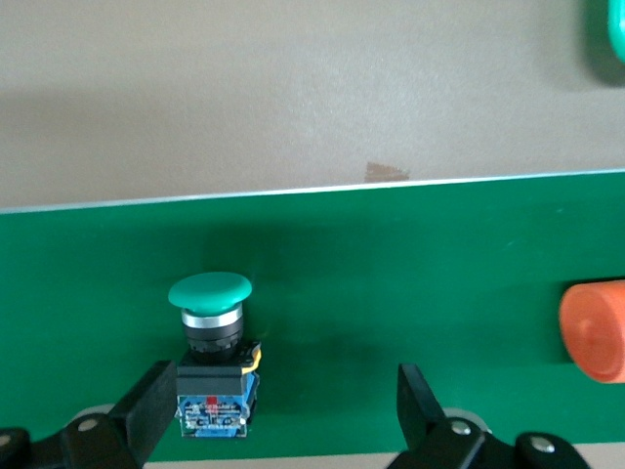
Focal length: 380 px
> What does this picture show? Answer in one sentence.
A robot gripper's black fingers are near a push button with a rounded green cap, on a green surface with an orange rounded object at the right edge.
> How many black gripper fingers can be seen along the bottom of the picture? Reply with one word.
Two
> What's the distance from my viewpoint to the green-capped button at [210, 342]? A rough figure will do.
The depth of the green-capped button at [210, 342] is 18 cm.
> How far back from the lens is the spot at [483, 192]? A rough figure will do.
The distance from the camera to the spot at [483, 192] is 18 cm.
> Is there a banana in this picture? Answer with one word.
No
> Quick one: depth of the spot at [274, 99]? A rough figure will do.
The spot at [274, 99] appears at a camera distance of 25 cm.
